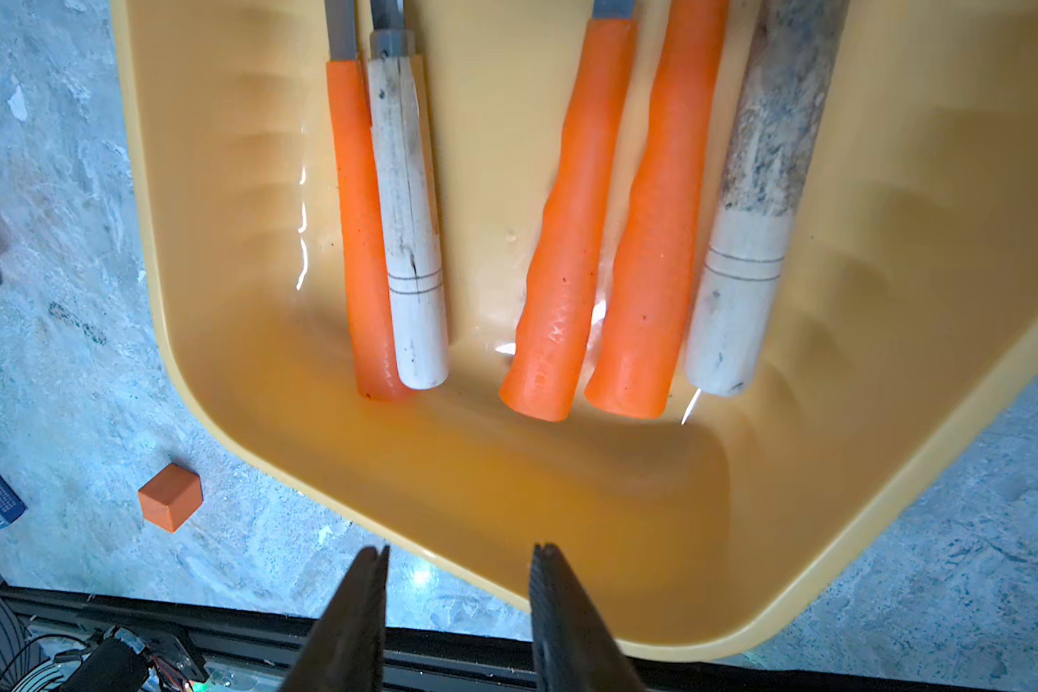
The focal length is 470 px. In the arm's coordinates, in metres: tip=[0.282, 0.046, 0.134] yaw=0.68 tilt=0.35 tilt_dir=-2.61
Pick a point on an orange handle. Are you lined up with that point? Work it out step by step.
Orange handle: at (537, 392)
Spot straight below the gripper: (544, 330)
Gap right in the image ≈ 0.000 m
Gap up in the image ≈ -0.027 m
Image right, in the arm's axes = (cos(yaw), sin(yaw)) = (cos(0.68), sin(0.68)) = (0.778, 0.629)
Image up, in the arm's axes = (-sin(yaw), cos(yaw)) = (-0.629, 0.778)
Move = gap right × image right + gap up × image up = 0.000 × (0.778, 0.629) + (-0.027) × (-0.629, 0.778) = (0.017, -0.021) m
Goal = tip + move = (0.282, 0.046) + (0.017, -0.021) = (0.299, 0.025) m
Distance to move = √(0.017² + (-0.021)²) = 0.027 m
Lined up (within 0.02 m)? 0.027 ≥ 0.02, so no
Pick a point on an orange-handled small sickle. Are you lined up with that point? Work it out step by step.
Orange-handled small sickle: at (350, 109)
Spot straight below the gripper: (544, 330)
Gap right in the image ≈ -0.082 m
Gap up in the image ≈ 0.074 m
Image right, in the arm's axes = (cos(yaw), sin(yaw)) = (cos(0.68), sin(0.68)) = (0.778, 0.629)
Image up, in the arm's axes = (-sin(yaw), cos(yaw)) = (-0.629, 0.778)
Move = gap right × image right + gap up × image up = -0.082 × (0.778, 0.629) + 0.074 × (-0.629, 0.778) = (-0.110, 0.006) m
Goal = tip + move = (0.282, 0.046) + (-0.110, 0.006) = (0.172, 0.052) m
Distance to move = √((-0.110)² + 0.006²) = 0.110 m
Lined up (within 0.02 m)? 0.110 ≥ 0.02, so no
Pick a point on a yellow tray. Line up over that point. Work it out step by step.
Yellow tray: at (948, 264)
Spot straight below the gripper: (544, 330)
Gap right in the image ≈ 0.099 m
Gap up in the image ≈ 0.047 m
Image right, in the arm's axes = (cos(yaw), sin(yaw)) = (cos(0.68), sin(0.68)) = (0.778, 0.629)
Image up, in the arm's axes = (-sin(yaw), cos(yaw)) = (-0.629, 0.778)
Move = gap right × image right + gap up × image up = 0.099 × (0.778, 0.629) + 0.047 × (-0.629, 0.778) = (0.047, 0.099) m
Goal = tip + move = (0.282, 0.046) + (0.047, 0.099) = (0.329, 0.145) m
Distance to move = √(0.047² + 0.099²) = 0.110 m
Lined up already (within 0.02 m)? 0.110 ≥ 0.02, so no
